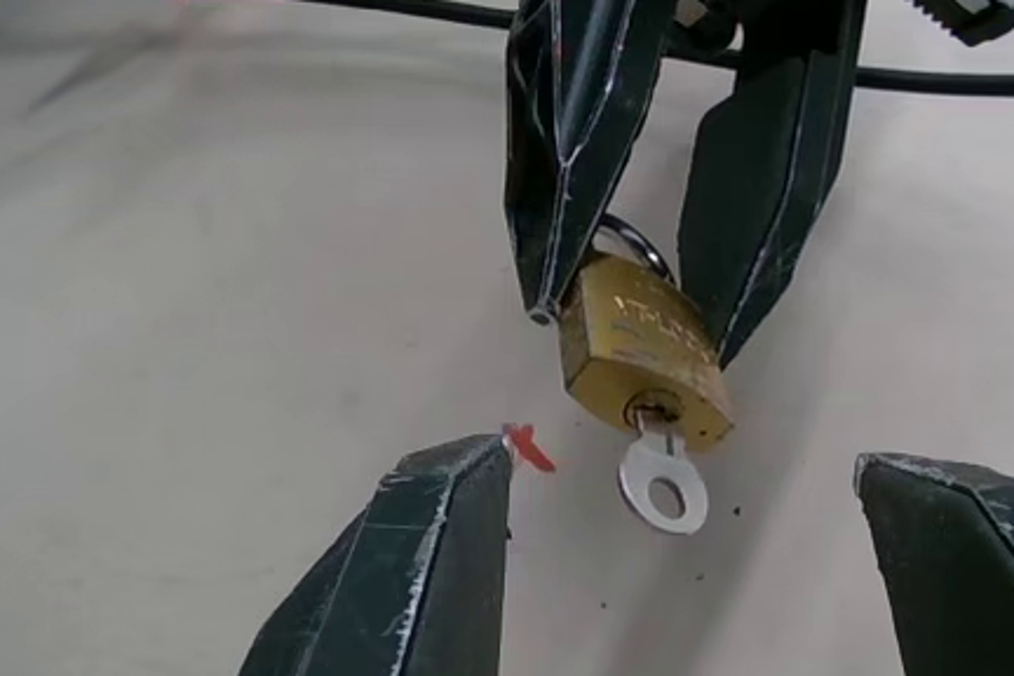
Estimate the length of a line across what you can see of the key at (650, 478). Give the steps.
Actual size ~ 1.1 cm
Edges: (623, 491), (689, 461)
Size in the image = sqrt((689 - 623)**2 + (491 - 461)**2) = 72 px
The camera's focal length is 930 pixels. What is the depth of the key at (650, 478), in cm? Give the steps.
Depth = focal length * actual size / size in the image = 930 * 1.1 / 72 = 14.2 cm
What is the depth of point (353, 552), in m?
0.07
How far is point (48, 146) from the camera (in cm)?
23.7
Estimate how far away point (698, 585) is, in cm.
20.9
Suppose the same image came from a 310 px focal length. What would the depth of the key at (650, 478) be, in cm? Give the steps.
Depth = focal length * actual size / size in the image = 310 * 1.1 / 72 = 4.7 cm
